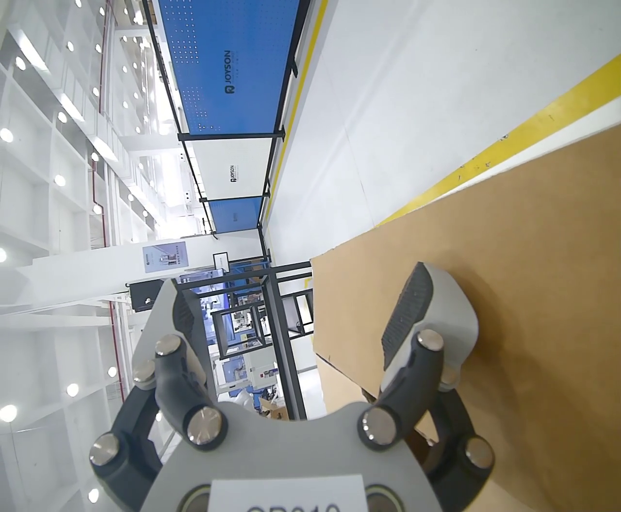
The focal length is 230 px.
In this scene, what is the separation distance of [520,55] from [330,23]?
143.3 cm

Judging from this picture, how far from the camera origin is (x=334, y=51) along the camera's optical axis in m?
1.519

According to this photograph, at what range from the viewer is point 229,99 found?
7.062ft

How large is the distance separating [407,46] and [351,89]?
50.1cm

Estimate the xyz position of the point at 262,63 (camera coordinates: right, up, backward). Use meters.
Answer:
(-0.345, 1.702, -1.920)

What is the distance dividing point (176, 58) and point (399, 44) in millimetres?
1684

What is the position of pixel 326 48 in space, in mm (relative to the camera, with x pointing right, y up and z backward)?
(173, 1542, -1596)

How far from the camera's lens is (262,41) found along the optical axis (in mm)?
1744

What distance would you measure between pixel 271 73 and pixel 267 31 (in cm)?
36.4

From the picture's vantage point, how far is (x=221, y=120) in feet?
7.707

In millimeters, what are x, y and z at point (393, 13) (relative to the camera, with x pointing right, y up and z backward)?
(431, 1170, -992)

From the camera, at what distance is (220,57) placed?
1.782 metres

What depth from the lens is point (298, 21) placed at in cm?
165.5

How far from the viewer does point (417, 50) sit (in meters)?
0.925

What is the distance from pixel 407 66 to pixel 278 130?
6.223ft

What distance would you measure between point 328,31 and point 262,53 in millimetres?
620

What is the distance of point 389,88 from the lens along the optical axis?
3.727 feet

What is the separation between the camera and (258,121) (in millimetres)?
2490
